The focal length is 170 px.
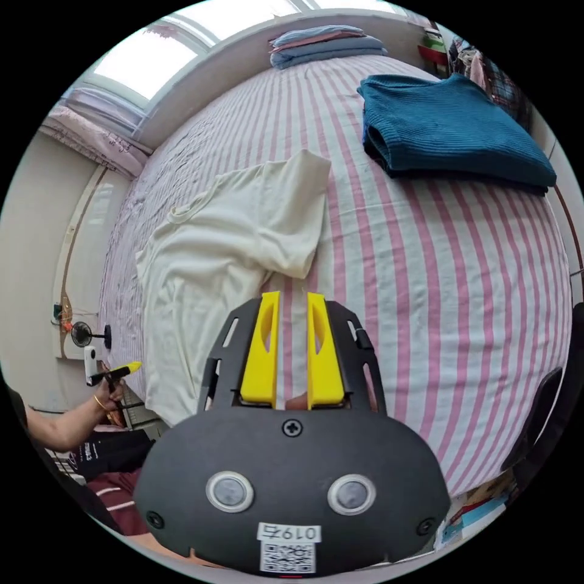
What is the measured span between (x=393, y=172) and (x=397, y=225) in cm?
6.7

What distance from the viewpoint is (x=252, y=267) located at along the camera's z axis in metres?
0.252

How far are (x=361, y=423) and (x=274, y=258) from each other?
195 millimetres

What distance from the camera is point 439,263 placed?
143mm

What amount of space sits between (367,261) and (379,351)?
0.102 m

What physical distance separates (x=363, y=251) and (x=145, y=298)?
24.73 inches

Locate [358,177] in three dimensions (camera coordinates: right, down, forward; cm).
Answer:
(9.2, -16.7, 19.8)

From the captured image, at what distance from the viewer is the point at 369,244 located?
0.602 ft

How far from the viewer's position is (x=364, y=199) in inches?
7.52

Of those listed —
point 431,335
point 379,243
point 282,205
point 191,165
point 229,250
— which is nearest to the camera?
point 431,335

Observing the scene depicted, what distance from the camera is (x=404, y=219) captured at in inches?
6.55

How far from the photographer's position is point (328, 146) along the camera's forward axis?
0.741ft

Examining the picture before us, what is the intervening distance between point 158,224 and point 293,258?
0.618m

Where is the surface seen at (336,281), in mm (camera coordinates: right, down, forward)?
(52, -17, 197)

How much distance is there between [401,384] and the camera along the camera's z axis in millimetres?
150

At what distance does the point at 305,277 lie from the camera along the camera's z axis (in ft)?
0.677

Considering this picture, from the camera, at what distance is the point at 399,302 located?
0.162 meters

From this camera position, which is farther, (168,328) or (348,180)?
(168,328)

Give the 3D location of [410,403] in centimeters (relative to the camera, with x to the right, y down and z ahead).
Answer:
(13.2, 12.1, 14.1)

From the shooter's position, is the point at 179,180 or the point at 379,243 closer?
the point at 379,243

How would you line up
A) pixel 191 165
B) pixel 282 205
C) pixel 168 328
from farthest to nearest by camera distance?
pixel 191 165, pixel 168 328, pixel 282 205

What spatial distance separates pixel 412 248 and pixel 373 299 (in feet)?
0.246

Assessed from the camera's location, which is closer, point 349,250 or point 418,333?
point 418,333
